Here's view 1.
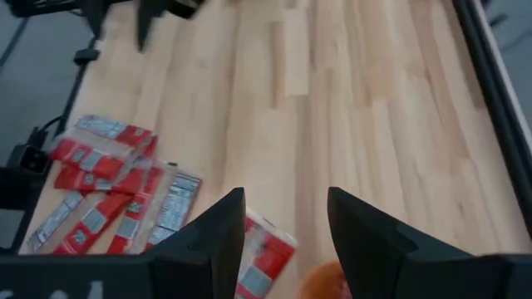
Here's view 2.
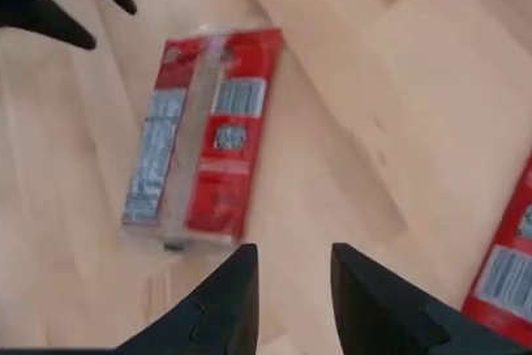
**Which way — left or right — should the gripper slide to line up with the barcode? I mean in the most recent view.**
right

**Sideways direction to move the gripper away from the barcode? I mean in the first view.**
right

